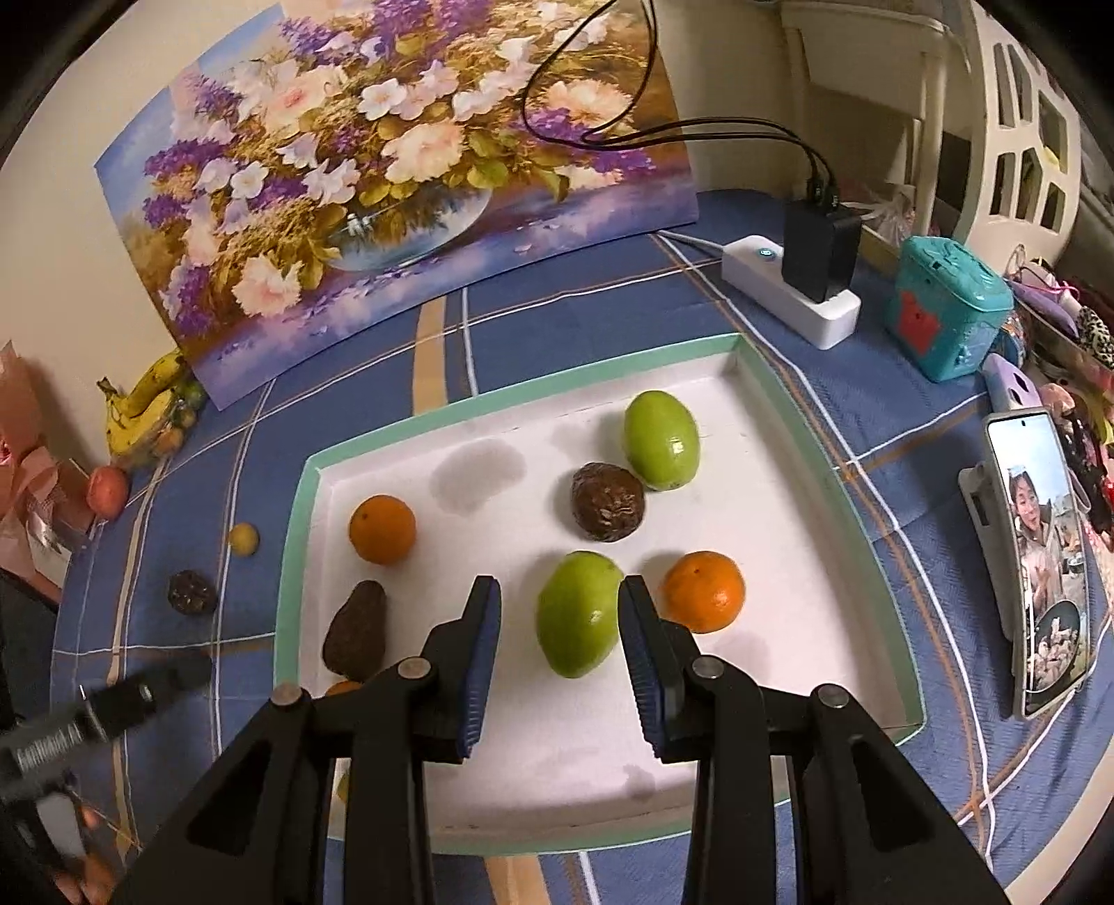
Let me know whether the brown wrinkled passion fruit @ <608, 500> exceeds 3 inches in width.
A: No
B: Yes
A
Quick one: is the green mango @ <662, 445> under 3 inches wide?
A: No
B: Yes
B
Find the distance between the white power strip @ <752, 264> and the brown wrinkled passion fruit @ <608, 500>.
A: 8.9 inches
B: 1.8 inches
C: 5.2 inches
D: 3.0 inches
A
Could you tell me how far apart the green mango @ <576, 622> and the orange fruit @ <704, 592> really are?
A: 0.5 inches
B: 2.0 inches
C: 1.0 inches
B
